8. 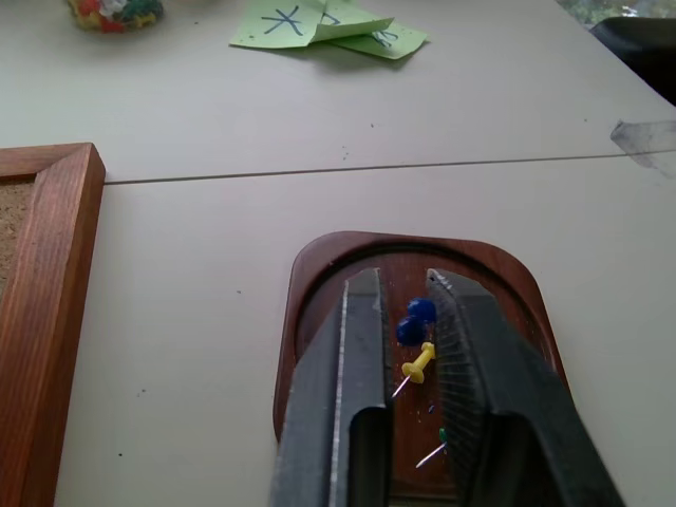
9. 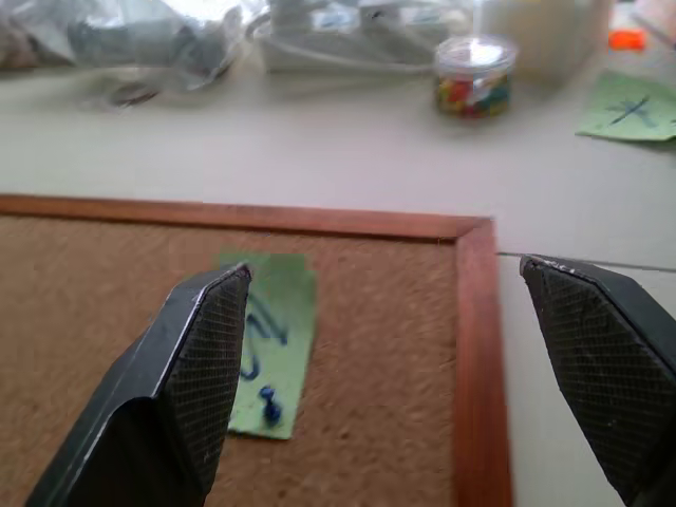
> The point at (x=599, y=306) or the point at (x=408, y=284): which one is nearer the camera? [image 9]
the point at (x=599, y=306)
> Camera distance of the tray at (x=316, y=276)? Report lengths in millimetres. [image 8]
164 millimeters
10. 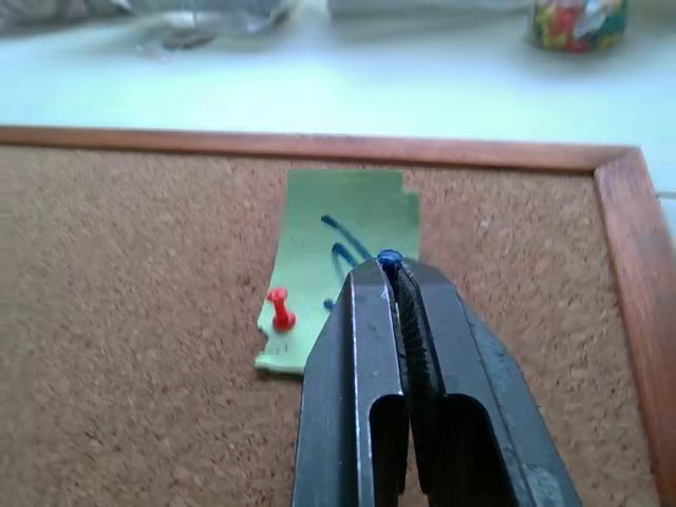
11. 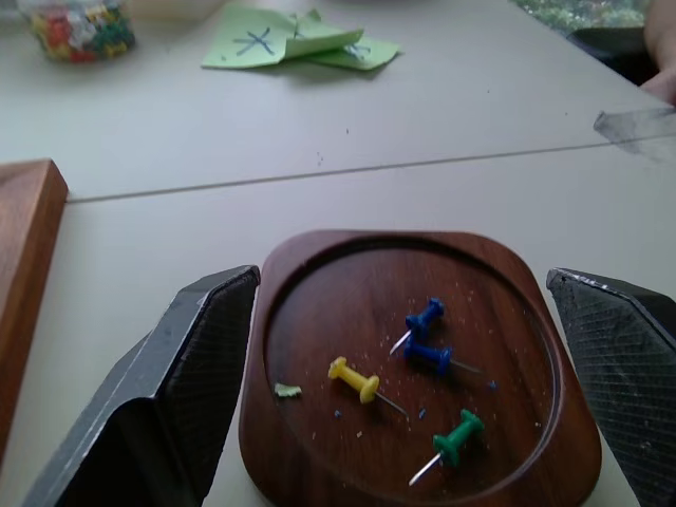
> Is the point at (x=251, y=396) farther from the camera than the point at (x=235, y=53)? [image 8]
no
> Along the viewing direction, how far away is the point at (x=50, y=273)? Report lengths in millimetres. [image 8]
151 millimeters
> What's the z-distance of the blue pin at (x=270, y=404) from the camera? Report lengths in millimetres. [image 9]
155 millimeters
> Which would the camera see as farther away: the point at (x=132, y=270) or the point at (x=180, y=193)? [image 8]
the point at (x=180, y=193)
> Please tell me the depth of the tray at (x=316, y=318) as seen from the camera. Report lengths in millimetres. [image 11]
170 millimeters
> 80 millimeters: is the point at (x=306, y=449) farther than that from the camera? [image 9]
yes
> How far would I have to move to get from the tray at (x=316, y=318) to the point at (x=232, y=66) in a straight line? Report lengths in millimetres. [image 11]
274 millimeters
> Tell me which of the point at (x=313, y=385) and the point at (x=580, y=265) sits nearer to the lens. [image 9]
the point at (x=580, y=265)
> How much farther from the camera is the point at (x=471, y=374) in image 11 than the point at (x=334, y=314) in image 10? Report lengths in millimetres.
81 millimeters
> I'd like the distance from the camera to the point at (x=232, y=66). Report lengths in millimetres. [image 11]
354 millimeters
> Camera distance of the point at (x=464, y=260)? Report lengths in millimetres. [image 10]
141 millimeters
